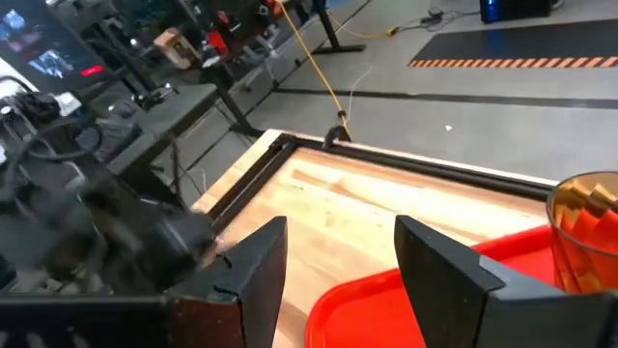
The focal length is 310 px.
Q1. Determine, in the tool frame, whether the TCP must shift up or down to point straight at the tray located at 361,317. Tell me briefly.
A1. It's down.

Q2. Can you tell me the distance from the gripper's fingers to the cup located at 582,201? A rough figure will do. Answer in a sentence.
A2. Right now, the cup located at 582,201 is 30 centimeters from the gripper tips.

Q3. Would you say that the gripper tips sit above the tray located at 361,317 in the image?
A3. Yes.

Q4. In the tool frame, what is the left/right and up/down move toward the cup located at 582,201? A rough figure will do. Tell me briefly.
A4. Move 24 centimeters to the right and 7 centimeters down.

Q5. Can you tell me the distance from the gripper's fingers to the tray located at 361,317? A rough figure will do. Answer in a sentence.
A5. Right now, the tray located at 361,317 is 39 centimeters from the gripper tips.

